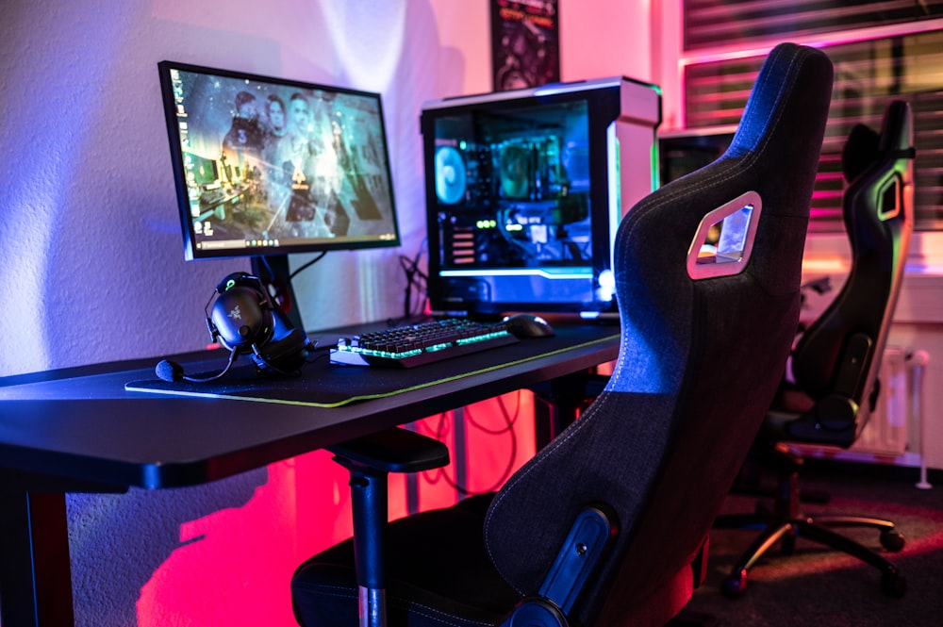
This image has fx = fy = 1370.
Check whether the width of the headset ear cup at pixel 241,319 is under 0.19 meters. yes
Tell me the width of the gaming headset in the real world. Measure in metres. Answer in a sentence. To fit around the gaming headset, the fingers should spread 0.17 meters.
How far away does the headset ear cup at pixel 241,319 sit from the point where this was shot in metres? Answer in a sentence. The image puts the headset ear cup at pixel 241,319 at a depth of 2.24 meters.
